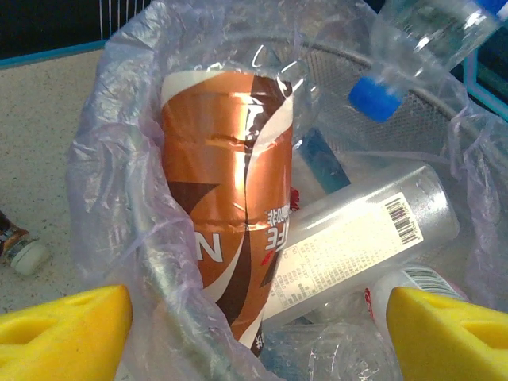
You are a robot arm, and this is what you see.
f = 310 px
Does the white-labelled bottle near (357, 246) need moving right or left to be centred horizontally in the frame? Left.
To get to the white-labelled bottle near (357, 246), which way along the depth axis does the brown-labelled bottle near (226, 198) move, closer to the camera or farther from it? Farther.
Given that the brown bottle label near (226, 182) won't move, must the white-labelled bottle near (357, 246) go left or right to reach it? Left.
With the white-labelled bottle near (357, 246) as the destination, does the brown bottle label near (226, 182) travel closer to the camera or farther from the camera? Farther.
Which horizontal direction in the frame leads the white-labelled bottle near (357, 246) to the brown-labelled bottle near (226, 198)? Left.
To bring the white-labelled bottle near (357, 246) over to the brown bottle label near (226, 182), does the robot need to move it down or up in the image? Up.
